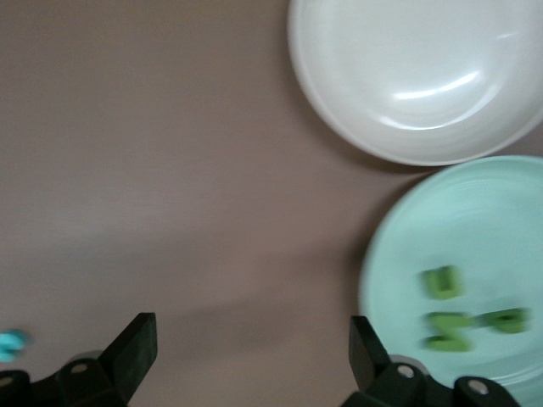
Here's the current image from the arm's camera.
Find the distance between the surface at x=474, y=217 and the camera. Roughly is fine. 255 mm
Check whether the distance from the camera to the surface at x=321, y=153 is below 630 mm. Yes
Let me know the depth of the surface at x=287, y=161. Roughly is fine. 262 mm
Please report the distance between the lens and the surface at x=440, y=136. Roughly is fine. 252 mm
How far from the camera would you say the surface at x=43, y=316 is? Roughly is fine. 276 mm
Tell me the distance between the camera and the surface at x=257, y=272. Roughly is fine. 267 mm
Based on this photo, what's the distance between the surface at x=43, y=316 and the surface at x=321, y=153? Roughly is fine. 270 mm
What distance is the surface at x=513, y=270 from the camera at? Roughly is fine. 256 mm
